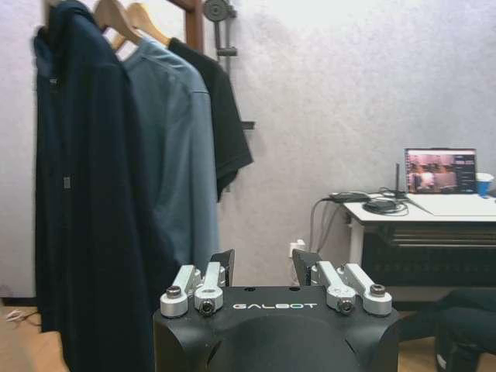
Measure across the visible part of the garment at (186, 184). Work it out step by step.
Actual size ≈ 36.1 cm
Edges: (159, 43), (203, 269)
Apparent size = sqrt((203 - 159)^2 + (269 - 43)^2) = 230 px
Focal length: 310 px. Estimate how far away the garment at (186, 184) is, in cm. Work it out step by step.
Depth = focal length * actual size / apparent size = 310 * 36.1 / 230 = 48.7 cm
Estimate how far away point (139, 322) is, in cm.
36.2
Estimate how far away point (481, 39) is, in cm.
153.9
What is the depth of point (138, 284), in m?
0.368
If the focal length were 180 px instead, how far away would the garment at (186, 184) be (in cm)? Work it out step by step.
Depth = focal length * actual size / apparent size = 180 * 36.1 / 230 = 28.3 cm
